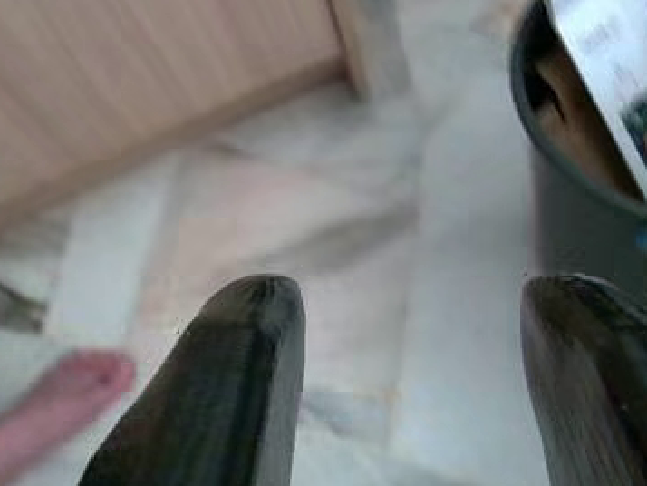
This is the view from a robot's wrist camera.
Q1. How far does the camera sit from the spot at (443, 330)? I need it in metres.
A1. 0.760 m.

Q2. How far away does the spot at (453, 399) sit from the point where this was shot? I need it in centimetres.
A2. Approximately 72.1 cm.

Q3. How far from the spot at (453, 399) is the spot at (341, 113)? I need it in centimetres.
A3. Looks like 38.6 cm.

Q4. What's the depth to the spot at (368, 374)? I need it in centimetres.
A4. The spot at (368, 374) sits about 75.4 cm away.

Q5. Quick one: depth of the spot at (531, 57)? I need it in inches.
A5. Its depth is about 22.8 in.

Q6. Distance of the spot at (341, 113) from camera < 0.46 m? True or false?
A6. false

